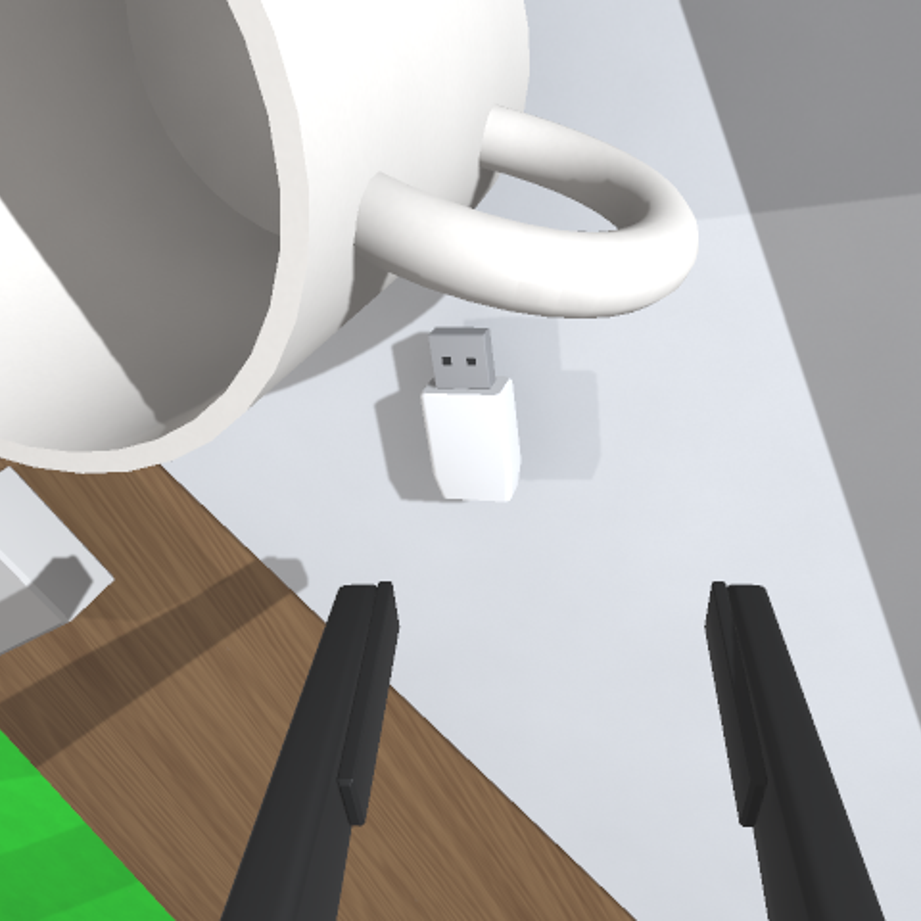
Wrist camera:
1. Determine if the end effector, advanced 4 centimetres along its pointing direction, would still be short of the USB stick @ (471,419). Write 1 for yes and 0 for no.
1
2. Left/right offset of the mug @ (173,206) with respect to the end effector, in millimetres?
71 millimetres left.
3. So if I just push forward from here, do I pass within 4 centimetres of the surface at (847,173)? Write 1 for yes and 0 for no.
0
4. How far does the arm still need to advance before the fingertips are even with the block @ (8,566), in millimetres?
Around 77 millimetres forward.
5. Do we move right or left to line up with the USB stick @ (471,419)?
My answer: left.
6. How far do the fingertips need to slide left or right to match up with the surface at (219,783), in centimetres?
My estimate is 11.0 centimetres left.
